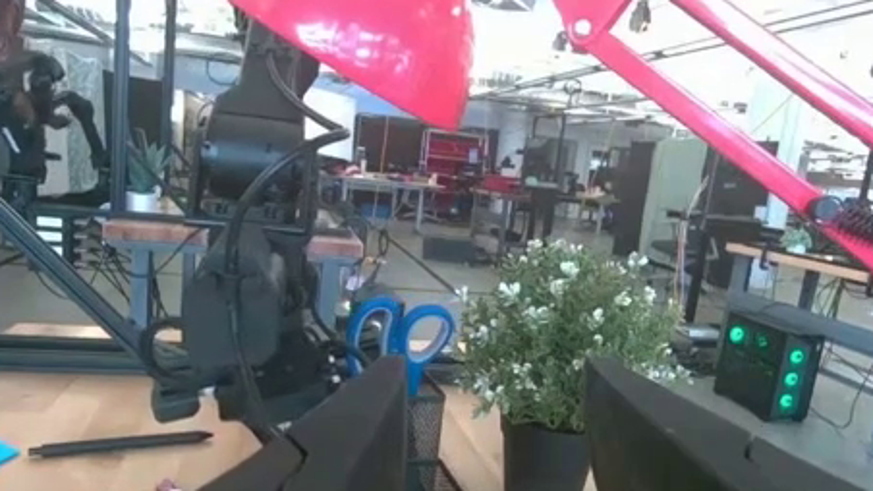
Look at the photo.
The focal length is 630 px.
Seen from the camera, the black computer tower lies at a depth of 328.9 centimetres.
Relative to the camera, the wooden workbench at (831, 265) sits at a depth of 321.1 centimetres.
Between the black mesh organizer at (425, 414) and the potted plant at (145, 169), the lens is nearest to the black mesh organizer.
